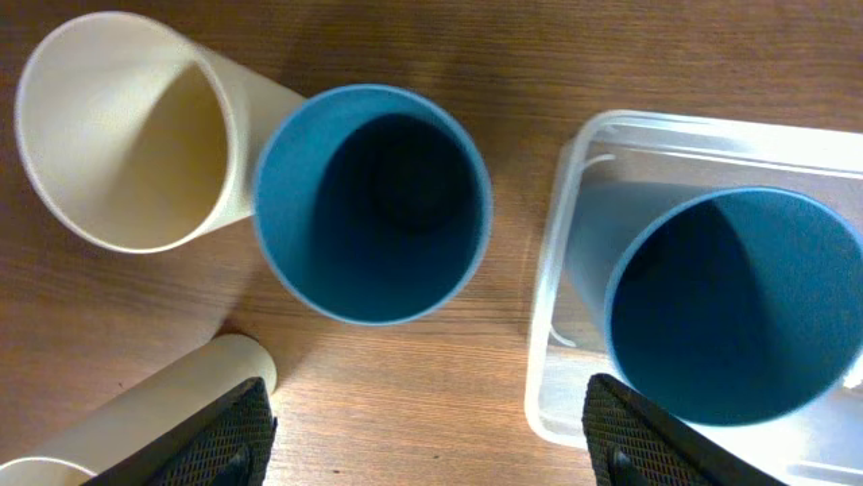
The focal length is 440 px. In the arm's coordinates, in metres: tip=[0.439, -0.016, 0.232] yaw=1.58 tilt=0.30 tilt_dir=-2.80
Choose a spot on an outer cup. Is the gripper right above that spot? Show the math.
Outer cup: pixel (149, 119)
Where the gripper would land: (449, 300)
Gap right in the image ~ -0.162 m
Gap up in the image ~ 0.073 m
Image right, in the arm's axes = (cos(yaw), sin(yaw)) = (cos(1.58), sin(1.58)) = (-0.009, 1.000)
Image up, in the arm's axes = (-sin(yaw), cos(yaw)) = (-1.000, -0.009)
Move = gap right * image right + gap up * image up = -0.162 * (-0.009, 1.000) + 0.073 * (-1.000, -0.009) = (-0.072, -0.163) m
Goal = tip + move = (0.439, -0.016) + (-0.072, -0.163) = (0.367, -0.179) m
Distance to move = sqrt((-0.072)**2 + (-0.163)**2) = 0.178 m
Lined up (within 0.02 m)? 0.178 >= 0.02, so no
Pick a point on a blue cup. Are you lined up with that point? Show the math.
Blue cup: pixel (372, 184)
Where the gripper would land: (449, 300)
Gap right in the image ~ -0.068 m
Gap up in the image ~ 0.037 m
Image right, in the arm's axes = (cos(yaw), sin(yaw)) = (cos(1.58), sin(1.58)) = (-0.009, 1.000)
Image up, in the arm's axes = (-sin(yaw), cos(yaw)) = (-1.000, -0.009)
Move = gap right * image right + gap up * image up = -0.068 * (-0.009, 1.000) + 0.037 * (-1.000, -0.009) = (-0.036, -0.068) m
Goal = tip + move = (0.439, -0.016) + (-0.036, -0.068) = (0.403, -0.084) m
Distance to move = sqrt((-0.036)**2 + (-0.068)**2) = 0.077 m
Lined up (within 0.02 m)? 0.077 >= 0.02, so no
